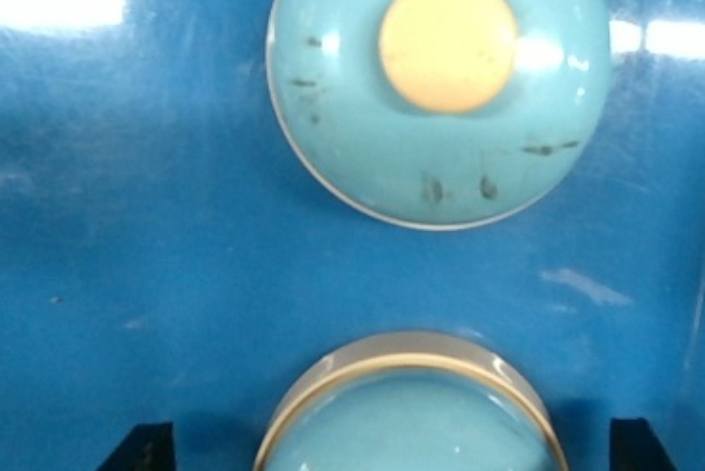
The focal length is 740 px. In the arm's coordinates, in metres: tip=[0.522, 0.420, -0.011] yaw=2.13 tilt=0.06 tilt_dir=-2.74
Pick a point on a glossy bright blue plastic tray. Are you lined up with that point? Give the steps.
Glossy bright blue plastic tray: at (82, 239)
Going straight down, the gripper lands at: (392, 433)
Error right in the picture: about -0.062 m
Error up in the picture: about 0.046 m
Picture right, in the arm's axes = (cos(yaw), sin(yaw)) = (cos(2.13), sin(2.13)) = (-0.531, 0.848)
Picture up, in the arm's axes = (-sin(yaw), cos(yaw)) = (-0.848, -0.531)
Move = error right * picture right + error up * picture up = -0.062 * (-0.531, 0.848) + 0.046 * (-0.848, -0.531) = (-0.006, -0.077) m
Goal = tip + move = (0.522, 0.420) + (-0.006, -0.077) = (0.516, 0.343) m
Length of the move = sqrt((-0.006)^2 + (-0.077)^2) = 0.077 m
Lined up (within 0.02 m)? 0.077 >= 0.02, so no
